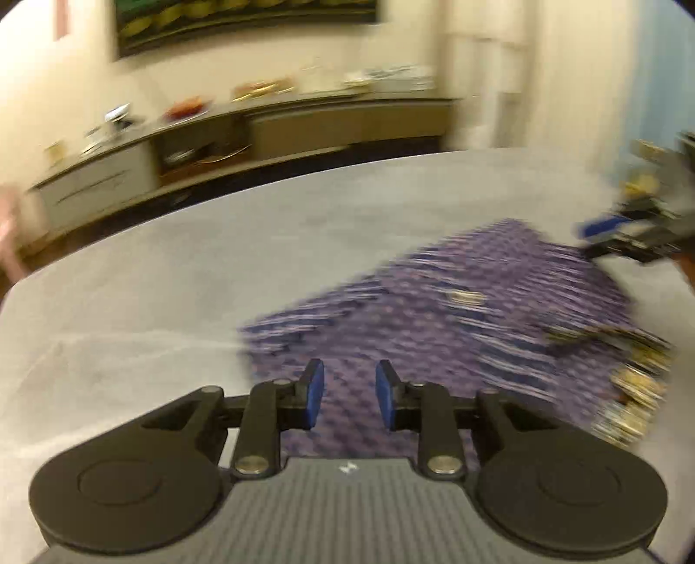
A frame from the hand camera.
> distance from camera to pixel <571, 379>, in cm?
roughly 19.2cm
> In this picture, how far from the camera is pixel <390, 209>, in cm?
roughly 35.8cm
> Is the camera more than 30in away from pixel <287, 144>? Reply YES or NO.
YES
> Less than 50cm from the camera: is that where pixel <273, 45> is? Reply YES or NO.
NO
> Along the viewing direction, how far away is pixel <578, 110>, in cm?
roughly 125.0cm
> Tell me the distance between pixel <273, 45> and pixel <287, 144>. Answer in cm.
roughly 58.7cm
